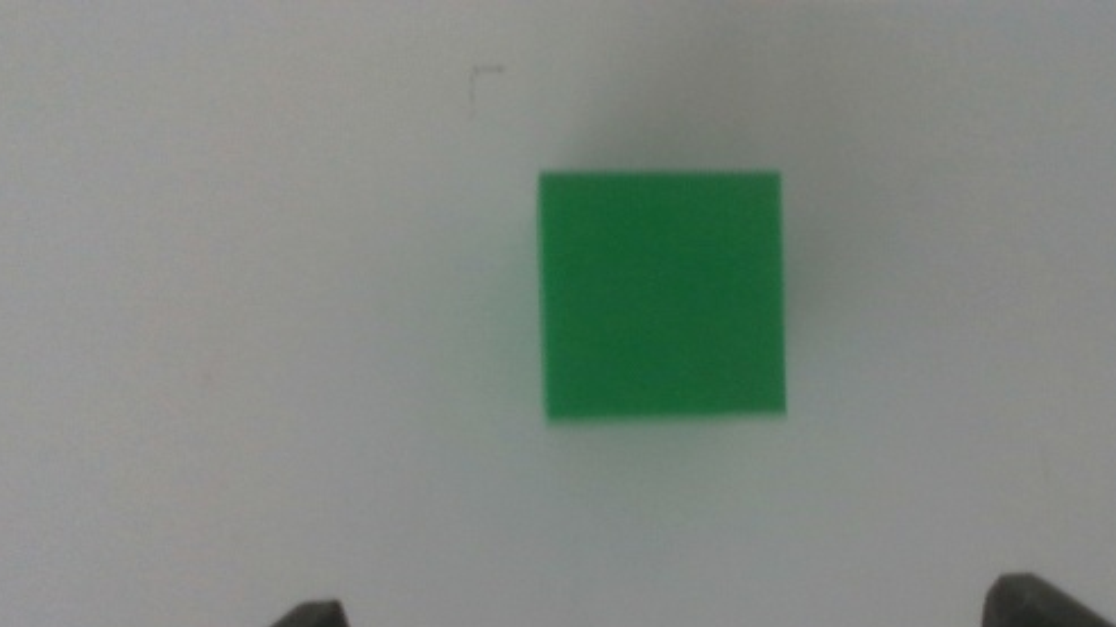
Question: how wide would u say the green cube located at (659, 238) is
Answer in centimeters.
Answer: 4.7 cm.

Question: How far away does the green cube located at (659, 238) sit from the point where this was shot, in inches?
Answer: 7.9 in.

